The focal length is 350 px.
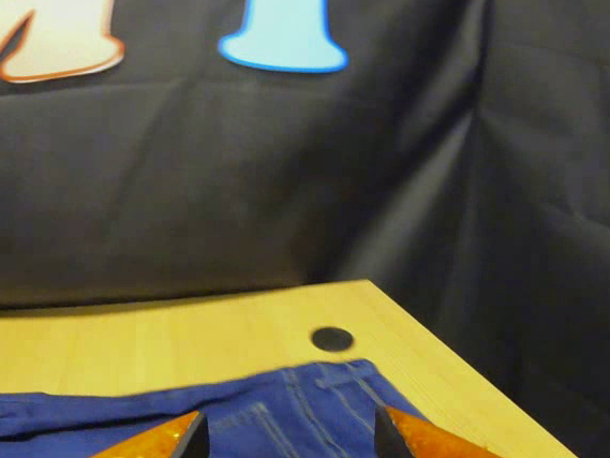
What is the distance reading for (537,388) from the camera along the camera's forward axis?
1.547 feet

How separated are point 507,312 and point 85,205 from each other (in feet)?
2.32

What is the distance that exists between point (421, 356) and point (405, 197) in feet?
0.96

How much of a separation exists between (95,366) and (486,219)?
675 millimetres

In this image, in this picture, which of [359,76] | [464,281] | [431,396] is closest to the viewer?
[431,396]

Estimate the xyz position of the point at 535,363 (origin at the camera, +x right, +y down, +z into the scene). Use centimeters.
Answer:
(44.2, 26.7, 48.9)

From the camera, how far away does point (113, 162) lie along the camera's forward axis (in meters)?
0.30

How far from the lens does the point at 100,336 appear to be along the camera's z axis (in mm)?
320

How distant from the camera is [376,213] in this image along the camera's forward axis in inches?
20.74

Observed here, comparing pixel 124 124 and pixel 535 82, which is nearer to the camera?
pixel 124 124

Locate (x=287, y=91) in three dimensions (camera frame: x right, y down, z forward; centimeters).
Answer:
(-1.7, -17.3, 35.0)

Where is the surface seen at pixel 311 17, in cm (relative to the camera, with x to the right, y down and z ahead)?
(1.0, -27.4, 31.6)

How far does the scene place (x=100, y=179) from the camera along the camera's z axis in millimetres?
300

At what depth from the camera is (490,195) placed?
0.58 meters

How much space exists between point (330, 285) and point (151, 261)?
275 mm

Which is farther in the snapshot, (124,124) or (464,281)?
(464,281)

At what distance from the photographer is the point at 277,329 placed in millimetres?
390

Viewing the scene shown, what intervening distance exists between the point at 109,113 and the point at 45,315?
0.29m

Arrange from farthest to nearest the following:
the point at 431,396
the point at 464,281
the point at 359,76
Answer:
1. the point at 464,281
2. the point at 359,76
3. the point at 431,396

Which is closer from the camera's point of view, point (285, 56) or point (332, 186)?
point (285, 56)

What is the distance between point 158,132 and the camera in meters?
0.31

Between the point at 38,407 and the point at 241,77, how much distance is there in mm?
400

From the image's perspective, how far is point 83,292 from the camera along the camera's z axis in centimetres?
34.7
